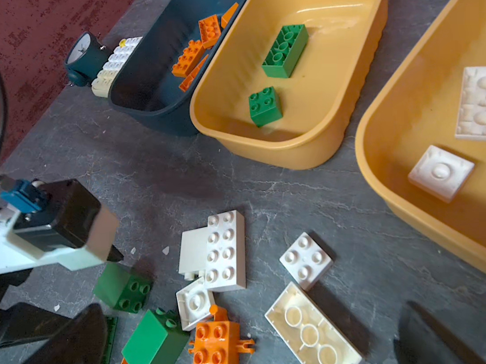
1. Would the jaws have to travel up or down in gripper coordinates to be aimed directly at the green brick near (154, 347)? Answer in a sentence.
To aim directly at the green brick near (154, 347), the end effector must shift, in its own frame, down.
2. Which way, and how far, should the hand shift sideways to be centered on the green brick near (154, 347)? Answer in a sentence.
The left/right displacement of the green brick near (154, 347) relative to the tool tip is 7.5 cm left.
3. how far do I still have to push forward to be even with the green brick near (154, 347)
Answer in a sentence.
Moving straight along its axis, the tool tip reaches the level of the green brick near (154, 347) after 8.9 cm.
